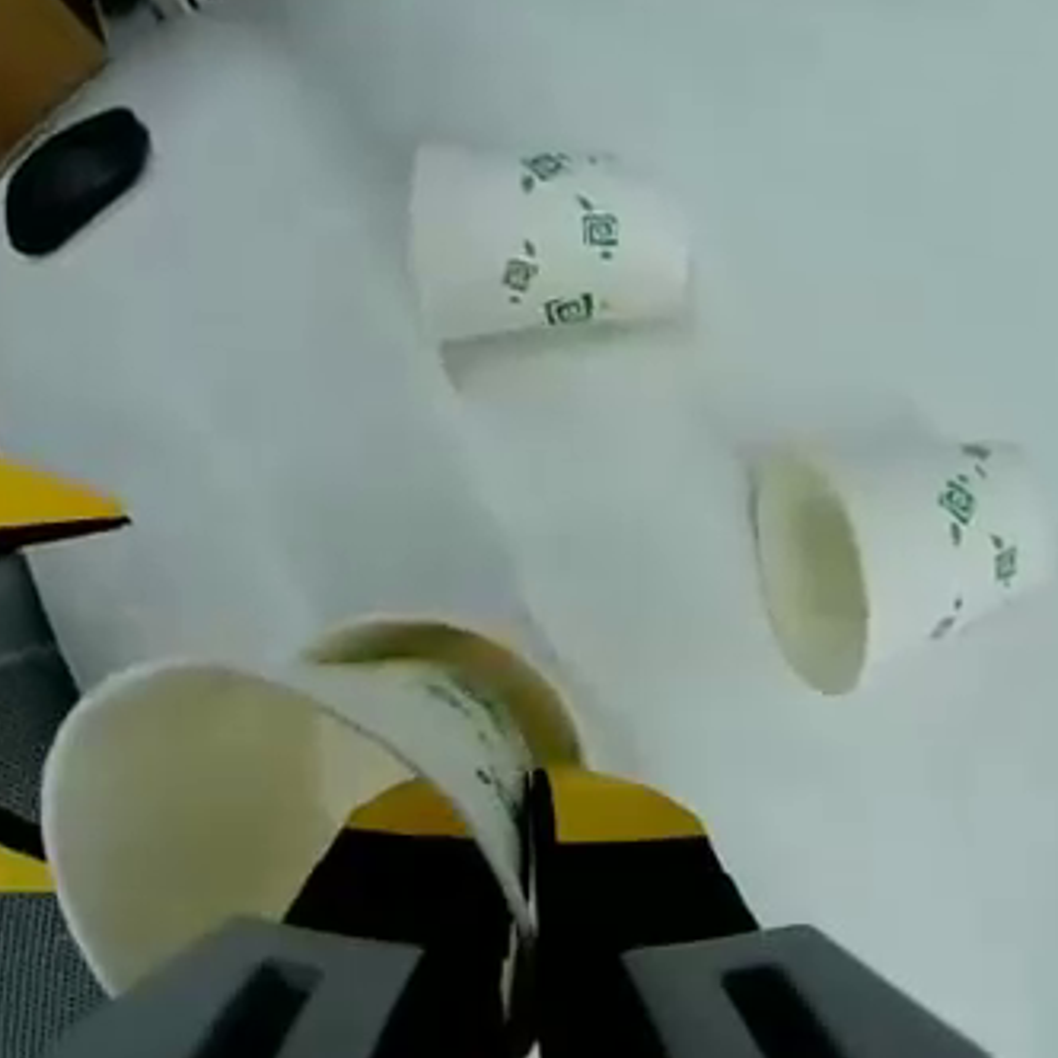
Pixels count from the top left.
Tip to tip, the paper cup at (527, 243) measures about 8.2 cm.
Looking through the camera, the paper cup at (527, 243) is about 18.8 cm away.
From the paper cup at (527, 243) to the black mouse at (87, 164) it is 25.6 cm.
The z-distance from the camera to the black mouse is 27.3 cm.
